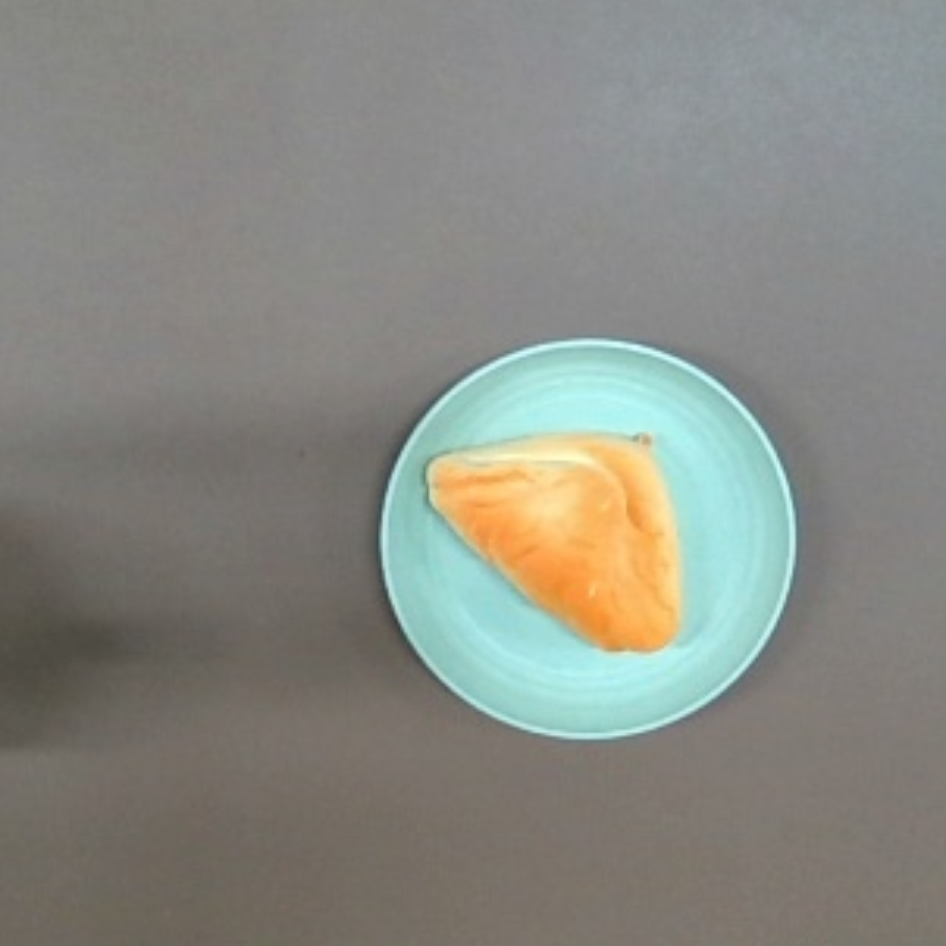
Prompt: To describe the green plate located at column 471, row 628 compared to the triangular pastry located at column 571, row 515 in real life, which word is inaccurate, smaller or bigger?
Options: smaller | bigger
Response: smaller

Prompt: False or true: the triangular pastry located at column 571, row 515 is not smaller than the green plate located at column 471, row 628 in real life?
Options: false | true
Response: false

